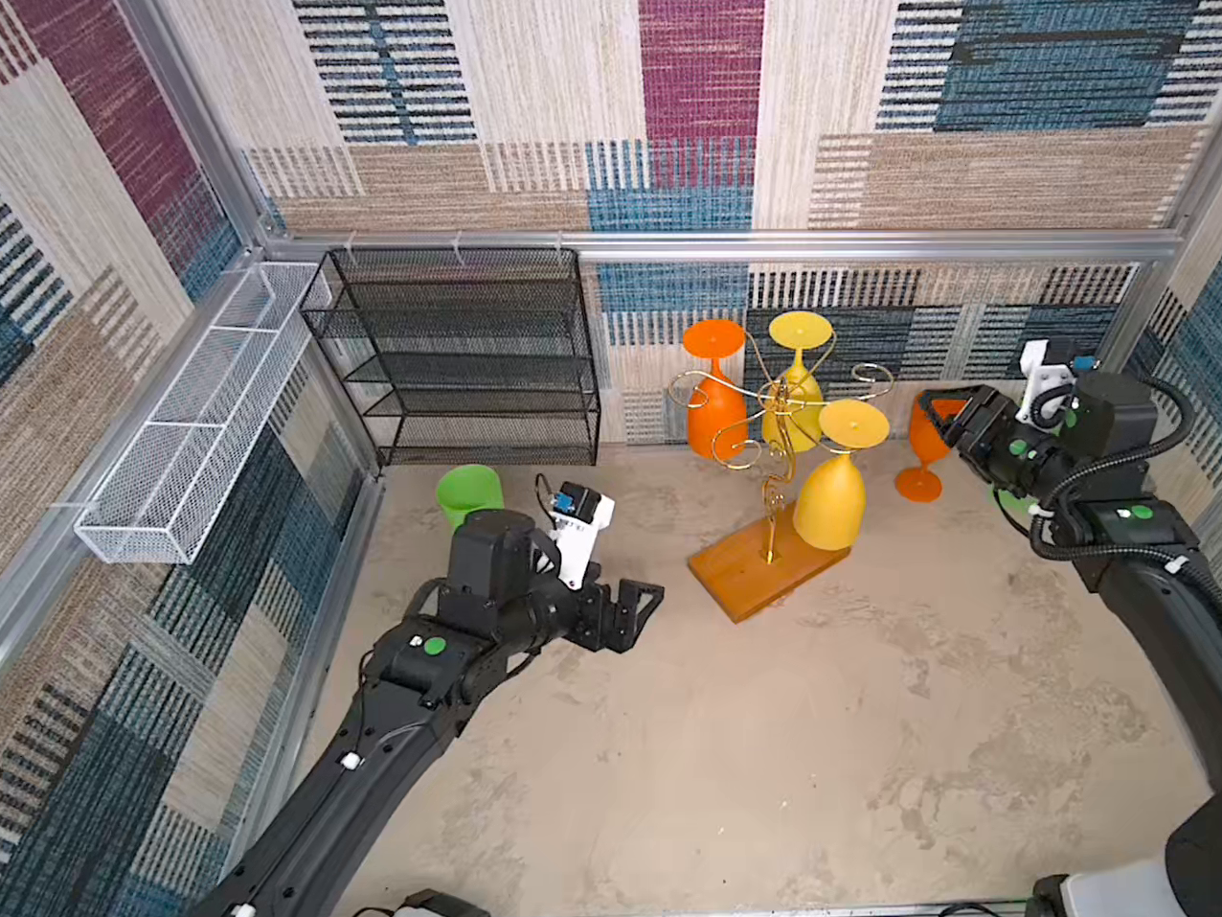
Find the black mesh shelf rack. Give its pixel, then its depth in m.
(452, 356), 1.130 m
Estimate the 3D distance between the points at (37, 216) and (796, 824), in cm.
95.2
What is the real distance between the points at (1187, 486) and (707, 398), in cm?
67.3
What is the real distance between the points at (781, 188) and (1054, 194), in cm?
36.1
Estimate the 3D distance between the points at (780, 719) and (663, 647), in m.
0.184
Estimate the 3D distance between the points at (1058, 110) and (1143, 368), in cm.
41.7
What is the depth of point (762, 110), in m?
0.861
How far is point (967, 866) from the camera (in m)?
0.819
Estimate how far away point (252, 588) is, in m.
0.931
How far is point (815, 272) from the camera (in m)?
1.041
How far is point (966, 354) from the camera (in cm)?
116.5
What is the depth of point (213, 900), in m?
0.406
